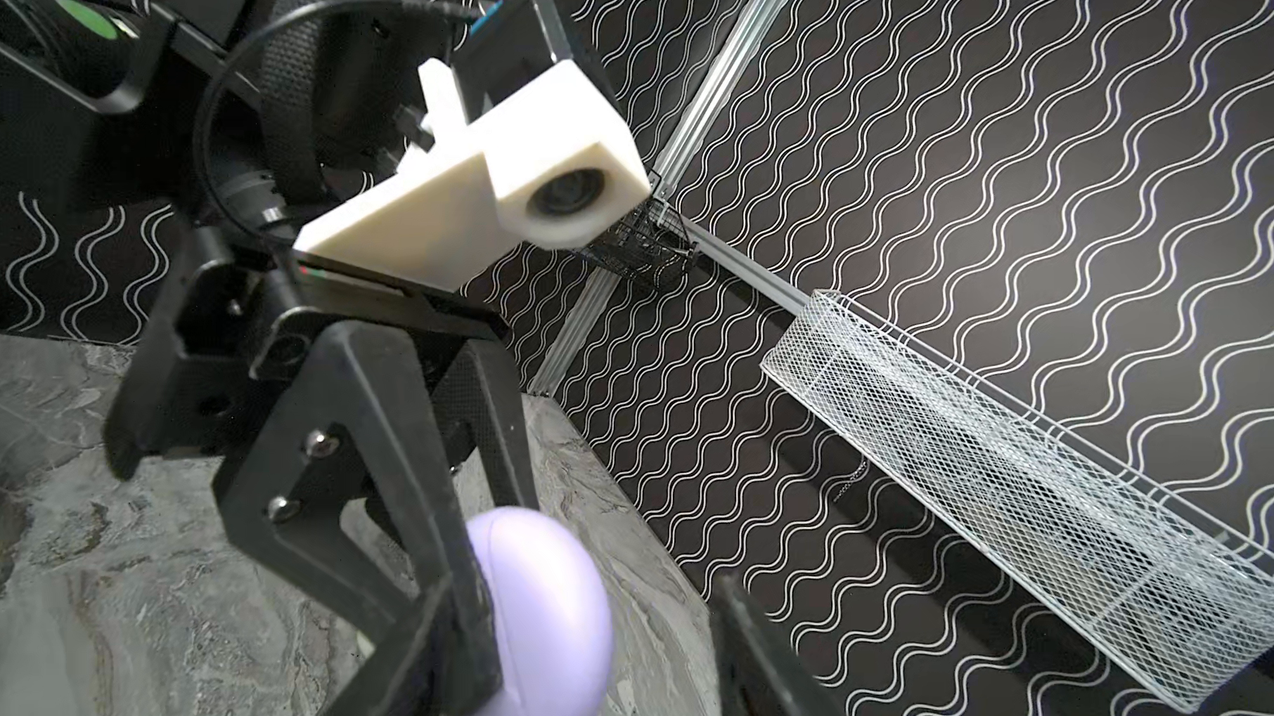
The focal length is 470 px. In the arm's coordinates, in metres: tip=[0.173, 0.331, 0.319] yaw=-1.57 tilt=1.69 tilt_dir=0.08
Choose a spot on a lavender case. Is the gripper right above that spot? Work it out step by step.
Lavender case: pixel (552, 618)
Going straight down, the gripper lands at: (539, 664)
Offset right in the image ≈ -0.001 m
Offset up in the image ≈ 0.007 m
Image right, in the arm's axes = (cos(yaw), sin(yaw)) = (cos(-1.57), sin(-1.57)) = (0.001, -1.000)
Image up, in the arm's axes = (-sin(yaw), cos(yaw)) = (1.000, 0.001)
Move = offset right × image right + offset up × image up = -0.001 × (0.001, -1.000) + 0.007 × (1.000, 0.001) = (0.007, 0.001) m
Goal = tip + move = (0.173, 0.331) + (0.007, 0.001) = (0.180, 0.332) m
Distance to move = √(0.007² + 0.001²) = 0.007 m
Lined up (within 0.02 m)? 0.007 < 0.02, so yes
